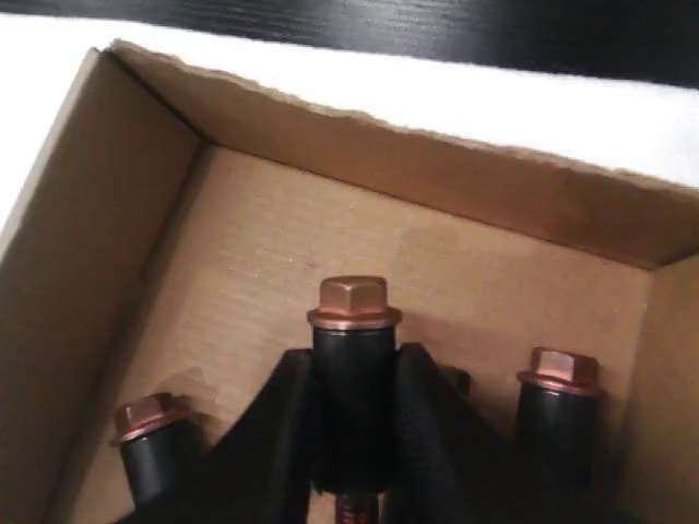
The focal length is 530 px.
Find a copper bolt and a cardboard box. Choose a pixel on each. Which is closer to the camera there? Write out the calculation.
Copper bolt: at (353, 300), depth ≈ 10.3 cm
Cardboard box: at (192, 199), depth ≈ 16.1 cm
Comparison: 10.3 < 16.1
Closer to the camera: copper bolt
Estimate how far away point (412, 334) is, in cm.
14.4
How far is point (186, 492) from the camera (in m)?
0.073
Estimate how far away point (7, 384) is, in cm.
11.9
